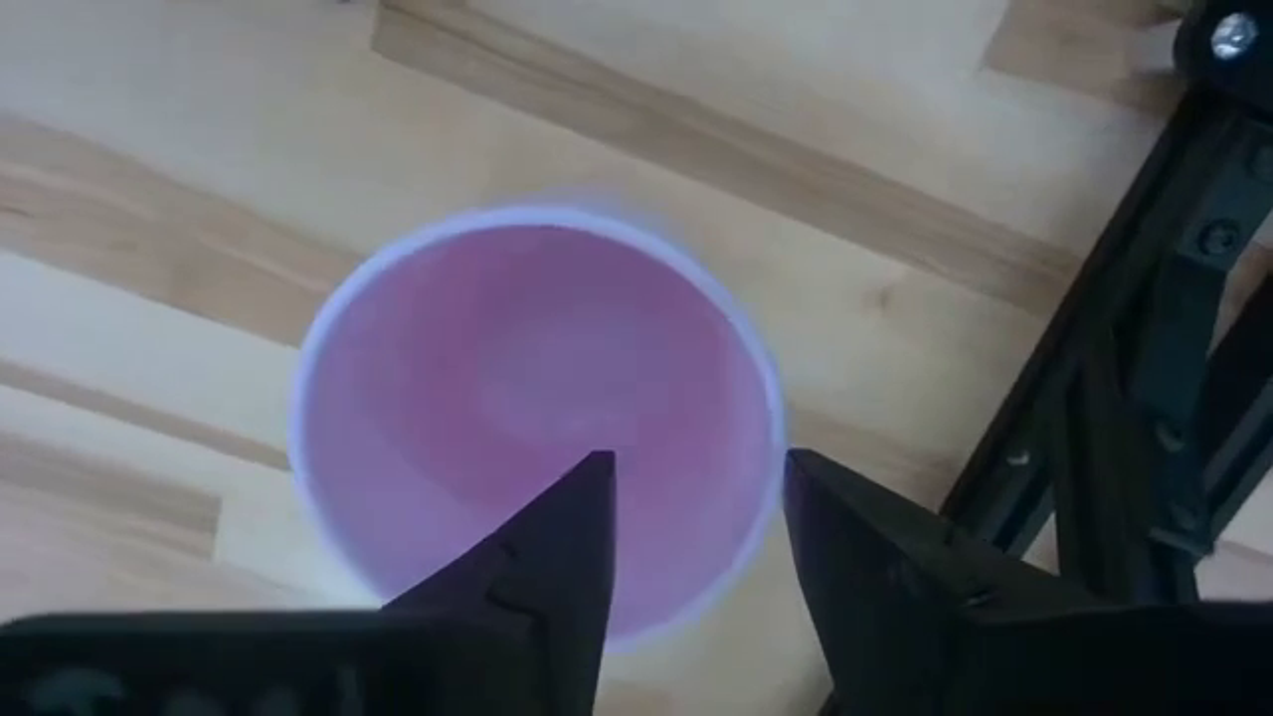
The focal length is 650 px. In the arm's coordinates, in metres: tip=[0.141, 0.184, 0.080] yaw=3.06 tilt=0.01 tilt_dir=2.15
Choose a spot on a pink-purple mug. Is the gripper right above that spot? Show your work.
Pink-purple mug: pixel (536, 416)
Spot straight below the gripper: (674, 328)
Error right in the picture: about -0.040 m
Error up in the picture: about -0.025 m
Picture right, in the arm's axes = (cos(yaw), sin(yaw)) = (cos(3.06), sin(3.06)) = (-0.997, 0.082)
Picture up, in the arm's axes = (-sin(yaw), cos(yaw)) = (-0.082, -0.997)
Move = error right * picture right + error up * picture up = -0.040 * (-0.997, 0.082) + (-0.025) * (-0.082, -0.997) = (0.042, 0.022) m
Target = tip + move = (0.141, 0.184) + (0.042, 0.022) = (0.183, 0.206) m
Length of the move = sqrt(0.042^2 + 0.022^2) = 0.047 m
Lined up (within 0.02 m)? 0.047 >= 0.02, so no
